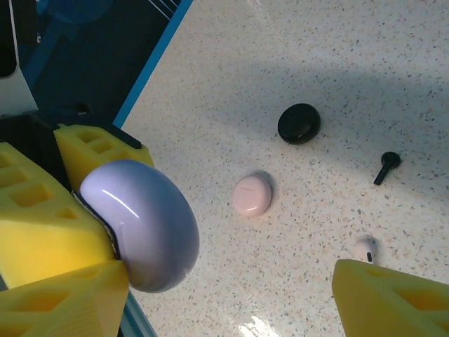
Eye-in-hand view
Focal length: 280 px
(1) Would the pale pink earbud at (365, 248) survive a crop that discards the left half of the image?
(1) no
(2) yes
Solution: (2)
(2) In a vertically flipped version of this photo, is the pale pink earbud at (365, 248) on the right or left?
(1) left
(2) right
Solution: (2)
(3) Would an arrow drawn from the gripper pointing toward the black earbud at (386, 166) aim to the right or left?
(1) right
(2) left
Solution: (1)
